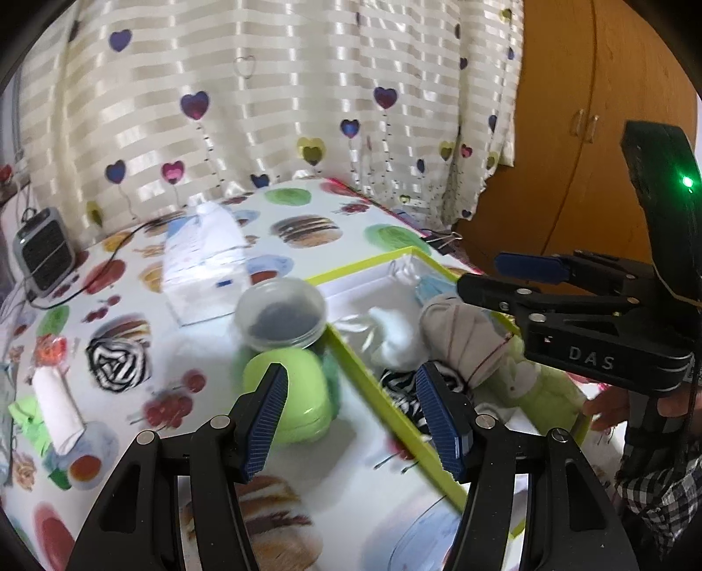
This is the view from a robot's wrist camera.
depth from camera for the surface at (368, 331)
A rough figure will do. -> 208 millimetres
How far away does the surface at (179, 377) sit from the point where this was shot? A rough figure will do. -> 197 millimetres
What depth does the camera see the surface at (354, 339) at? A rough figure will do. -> 214 millimetres
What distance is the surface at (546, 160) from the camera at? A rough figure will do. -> 633 millimetres
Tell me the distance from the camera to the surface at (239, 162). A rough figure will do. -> 485 millimetres
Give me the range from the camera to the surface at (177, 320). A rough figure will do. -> 244 millimetres
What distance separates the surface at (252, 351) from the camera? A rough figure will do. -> 229 millimetres
